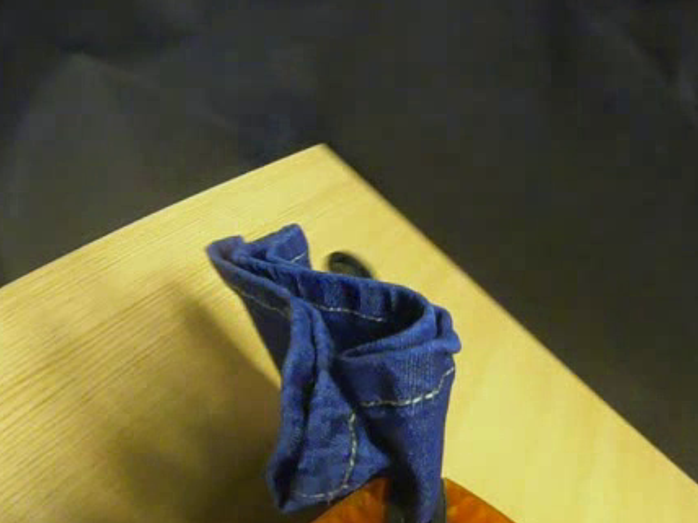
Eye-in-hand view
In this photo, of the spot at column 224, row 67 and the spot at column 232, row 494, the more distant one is the spot at column 224, row 67.
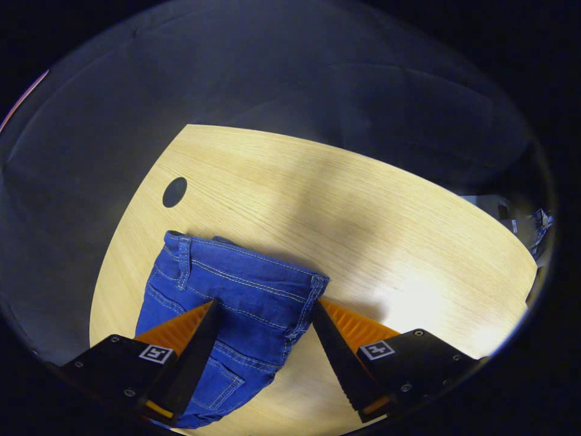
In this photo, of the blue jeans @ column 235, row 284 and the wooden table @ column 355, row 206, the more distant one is the wooden table.
